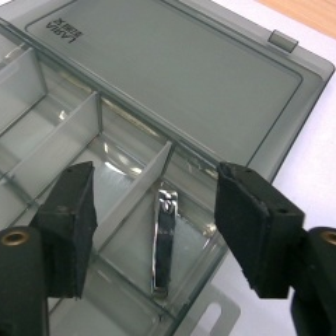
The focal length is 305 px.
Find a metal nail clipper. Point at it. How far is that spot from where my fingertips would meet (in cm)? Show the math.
Where the fingertips would meet: at (153, 191), depth ≈ 11.2 cm
Metal nail clipper: at (165, 243), depth ≈ 16.4 cm
Ahead = object depth − fingertip depth = 16.4 − 11.2 = 5.2 cm
Right of the fingertips ≈ 1.1 cm
Down from the fingertips ≈ 3.2 cm
Distance = √(ahead² + right² + down²) = √(5.2² + 1.1² + 3.2²) = 6.2 cm
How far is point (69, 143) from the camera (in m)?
0.169
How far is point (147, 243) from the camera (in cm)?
16.9
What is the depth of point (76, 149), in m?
0.181
